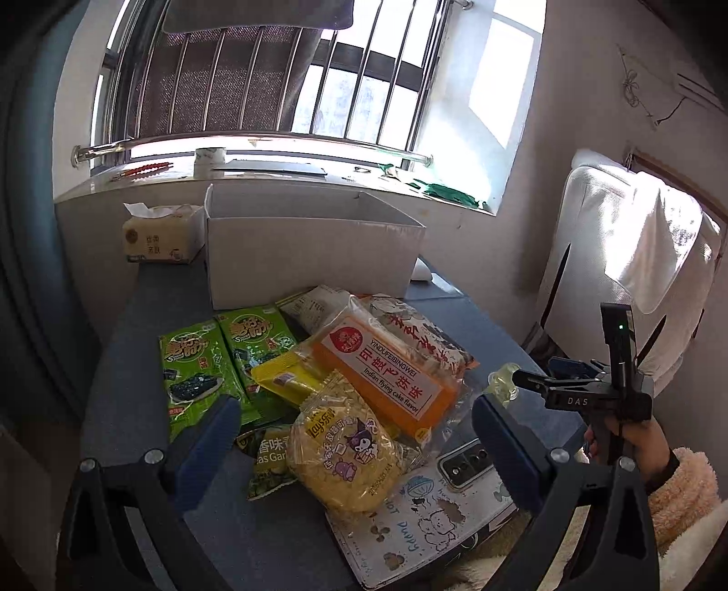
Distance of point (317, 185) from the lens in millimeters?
Approx. 528 mm.

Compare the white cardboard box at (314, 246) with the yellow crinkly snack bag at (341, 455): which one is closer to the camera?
The yellow crinkly snack bag.

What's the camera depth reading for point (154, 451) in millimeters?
Approx. 62 mm.

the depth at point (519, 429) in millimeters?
Approx. 78 mm.

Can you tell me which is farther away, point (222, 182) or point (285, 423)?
Point (222, 182).

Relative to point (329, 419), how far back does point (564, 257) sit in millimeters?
Approx. 472 mm.

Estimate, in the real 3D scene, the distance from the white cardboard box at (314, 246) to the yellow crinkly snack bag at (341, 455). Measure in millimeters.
Approx. 236 mm.

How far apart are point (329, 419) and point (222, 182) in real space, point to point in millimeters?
Approx. 489 mm.

